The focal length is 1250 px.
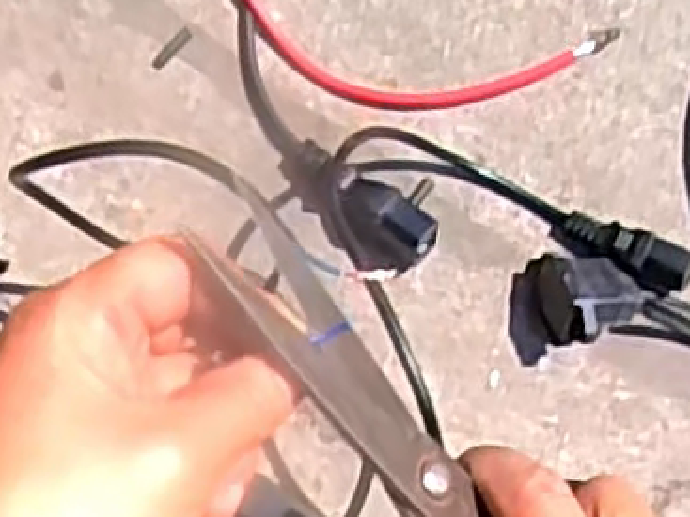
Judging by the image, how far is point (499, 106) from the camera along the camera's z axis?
0.536 meters

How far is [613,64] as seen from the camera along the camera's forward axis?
1.768 feet

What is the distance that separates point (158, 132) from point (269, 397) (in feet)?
0.785

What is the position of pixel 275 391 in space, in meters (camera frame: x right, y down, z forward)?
(-0.018, 0.035, 0.325)

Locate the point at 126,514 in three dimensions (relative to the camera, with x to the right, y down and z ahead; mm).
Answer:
(-50, 58, 286)

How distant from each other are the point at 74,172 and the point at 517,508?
0.276 m

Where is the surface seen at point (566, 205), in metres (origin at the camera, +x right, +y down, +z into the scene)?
(0.093, -0.022, 0.529)

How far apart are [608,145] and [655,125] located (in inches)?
0.86

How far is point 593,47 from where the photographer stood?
0.539 m

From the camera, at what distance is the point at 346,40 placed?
21.37 inches

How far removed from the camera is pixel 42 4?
0.547m

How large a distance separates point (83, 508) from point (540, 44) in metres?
0.332

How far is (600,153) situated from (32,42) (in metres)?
0.251

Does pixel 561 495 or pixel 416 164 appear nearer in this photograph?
pixel 561 495

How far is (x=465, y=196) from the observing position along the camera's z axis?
0.530 m

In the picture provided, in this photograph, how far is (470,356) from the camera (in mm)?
521

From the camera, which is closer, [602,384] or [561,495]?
[561,495]

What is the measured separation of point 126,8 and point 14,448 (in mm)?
302

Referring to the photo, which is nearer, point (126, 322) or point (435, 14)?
point (126, 322)

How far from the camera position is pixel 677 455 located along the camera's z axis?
0.513 m

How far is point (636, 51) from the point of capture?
53.9cm
